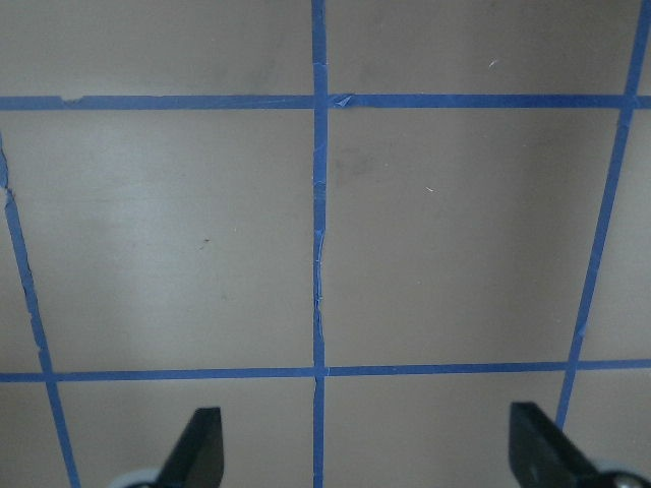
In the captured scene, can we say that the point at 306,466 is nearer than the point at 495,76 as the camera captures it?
No

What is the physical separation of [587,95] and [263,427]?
0.40m

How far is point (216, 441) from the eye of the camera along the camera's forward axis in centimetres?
13.7

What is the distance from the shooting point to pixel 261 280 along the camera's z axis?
1.301 ft

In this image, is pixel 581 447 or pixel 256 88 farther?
pixel 581 447

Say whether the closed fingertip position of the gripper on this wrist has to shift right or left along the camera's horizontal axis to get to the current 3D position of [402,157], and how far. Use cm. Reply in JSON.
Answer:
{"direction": "right", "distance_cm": 4.6}

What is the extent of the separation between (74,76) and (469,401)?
16.87 inches

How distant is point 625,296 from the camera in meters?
0.42

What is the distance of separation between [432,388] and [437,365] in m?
0.03

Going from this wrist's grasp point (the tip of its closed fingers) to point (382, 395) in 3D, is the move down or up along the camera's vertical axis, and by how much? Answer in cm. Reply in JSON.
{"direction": "down", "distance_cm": 8.2}

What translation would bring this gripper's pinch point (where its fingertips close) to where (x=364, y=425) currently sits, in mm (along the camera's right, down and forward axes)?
(24, 114, 291)

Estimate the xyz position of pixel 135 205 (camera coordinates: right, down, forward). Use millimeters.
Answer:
(-150, -32, 371)

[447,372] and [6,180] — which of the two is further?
[447,372]

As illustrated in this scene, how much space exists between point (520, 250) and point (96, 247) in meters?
0.35

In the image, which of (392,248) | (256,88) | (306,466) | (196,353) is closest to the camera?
(256,88)

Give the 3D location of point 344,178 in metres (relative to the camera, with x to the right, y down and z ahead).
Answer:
(0.014, -0.053, 0.370)

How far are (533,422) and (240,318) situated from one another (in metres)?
0.31

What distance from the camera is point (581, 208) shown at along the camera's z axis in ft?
1.27

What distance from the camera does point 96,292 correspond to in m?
0.39

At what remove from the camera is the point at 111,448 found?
1.473 feet

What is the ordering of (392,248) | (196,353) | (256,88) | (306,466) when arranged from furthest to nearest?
(306,466)
(196,353)
(392,248)
(256,88)

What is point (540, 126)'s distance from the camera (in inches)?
14.27

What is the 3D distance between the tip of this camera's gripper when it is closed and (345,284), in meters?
0.24

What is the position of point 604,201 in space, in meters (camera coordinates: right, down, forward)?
(0.227, -0.036, 0.385)

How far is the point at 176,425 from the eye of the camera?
1.453ft

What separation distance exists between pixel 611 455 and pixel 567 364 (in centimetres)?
12.9

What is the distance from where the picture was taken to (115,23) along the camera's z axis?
1.072 feet
